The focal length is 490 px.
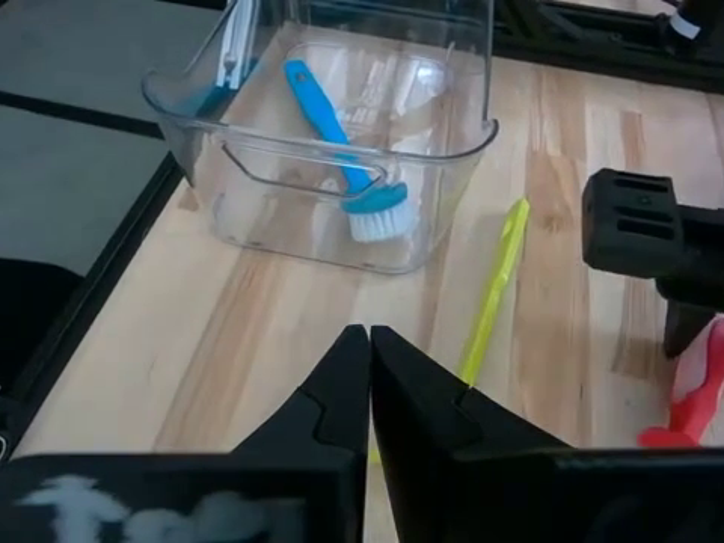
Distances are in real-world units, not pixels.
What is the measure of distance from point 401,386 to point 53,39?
7.615ft

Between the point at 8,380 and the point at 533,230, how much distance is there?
0.32m

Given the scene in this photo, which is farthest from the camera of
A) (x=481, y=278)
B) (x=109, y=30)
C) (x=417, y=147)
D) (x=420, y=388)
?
(x=109, y=30)

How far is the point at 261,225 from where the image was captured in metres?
0.28

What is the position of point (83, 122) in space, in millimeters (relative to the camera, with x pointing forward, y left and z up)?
(1559, 917, 489)

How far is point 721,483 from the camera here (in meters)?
0.04

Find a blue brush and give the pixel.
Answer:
(335,144)

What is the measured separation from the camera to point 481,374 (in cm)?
26.9

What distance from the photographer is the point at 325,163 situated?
22.8 centimetres

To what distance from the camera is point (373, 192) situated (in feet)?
0.78

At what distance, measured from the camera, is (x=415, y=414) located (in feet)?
0.23

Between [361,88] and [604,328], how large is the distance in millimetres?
256

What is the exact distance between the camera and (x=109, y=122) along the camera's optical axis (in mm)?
1566

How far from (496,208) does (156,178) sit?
234 mm

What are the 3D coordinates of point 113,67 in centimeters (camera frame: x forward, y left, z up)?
(174.9, 91.5, 75.3)

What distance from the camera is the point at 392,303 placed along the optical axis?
0.952 ft

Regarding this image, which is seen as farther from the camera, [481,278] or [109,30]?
[109,30]

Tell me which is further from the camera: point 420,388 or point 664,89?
point 664,89
